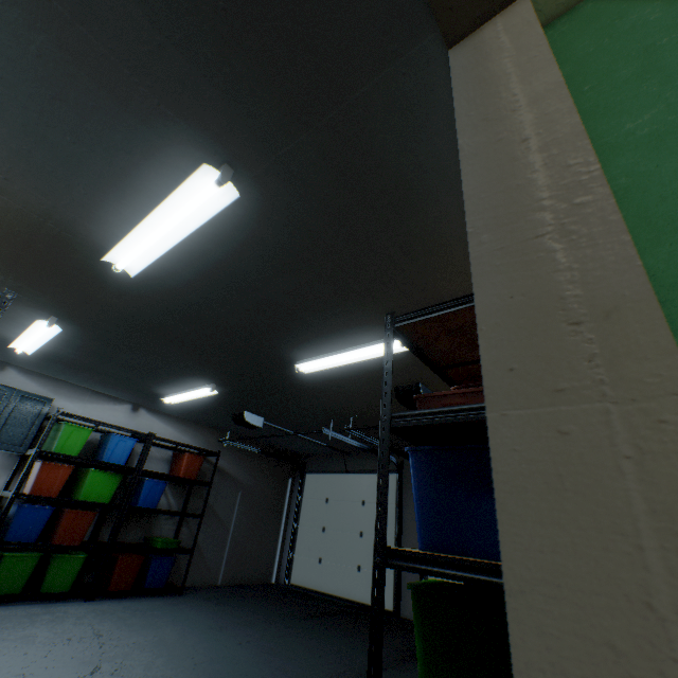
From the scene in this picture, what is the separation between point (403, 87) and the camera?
1217mm

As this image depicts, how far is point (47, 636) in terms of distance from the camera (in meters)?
2.90

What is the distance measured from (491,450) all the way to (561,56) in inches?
51.7

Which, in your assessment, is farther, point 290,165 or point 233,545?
point 233,545

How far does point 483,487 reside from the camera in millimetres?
1218

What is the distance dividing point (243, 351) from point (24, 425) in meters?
3.18

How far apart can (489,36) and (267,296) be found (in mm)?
1881

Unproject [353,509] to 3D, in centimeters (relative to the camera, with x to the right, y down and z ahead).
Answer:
(27, 325, 647)

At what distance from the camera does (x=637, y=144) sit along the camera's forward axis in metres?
0.78

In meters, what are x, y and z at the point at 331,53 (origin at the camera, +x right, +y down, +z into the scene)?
(-0.03, -0.97, 1.15)

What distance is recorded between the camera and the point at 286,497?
7422 millimetres

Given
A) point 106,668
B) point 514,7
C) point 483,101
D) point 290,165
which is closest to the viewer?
point 483,101

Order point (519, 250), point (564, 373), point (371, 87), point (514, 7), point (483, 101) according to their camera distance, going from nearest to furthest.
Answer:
point (564, 373) → point (519, 250) → point (483, 101) → point (514, 7) → point (371, 87)

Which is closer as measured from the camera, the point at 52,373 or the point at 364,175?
the point at 364,175

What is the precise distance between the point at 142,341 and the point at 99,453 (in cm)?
243

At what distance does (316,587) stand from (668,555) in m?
7.40

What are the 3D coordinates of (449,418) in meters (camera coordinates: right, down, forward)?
(0.40, 0.29, 1.22)

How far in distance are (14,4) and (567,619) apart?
2.06m

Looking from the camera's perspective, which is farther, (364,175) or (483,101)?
(364,175)

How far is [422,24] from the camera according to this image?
1063 millimetres

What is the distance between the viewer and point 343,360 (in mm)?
3014

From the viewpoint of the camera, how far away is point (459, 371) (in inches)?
80.1

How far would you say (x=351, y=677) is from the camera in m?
2.83
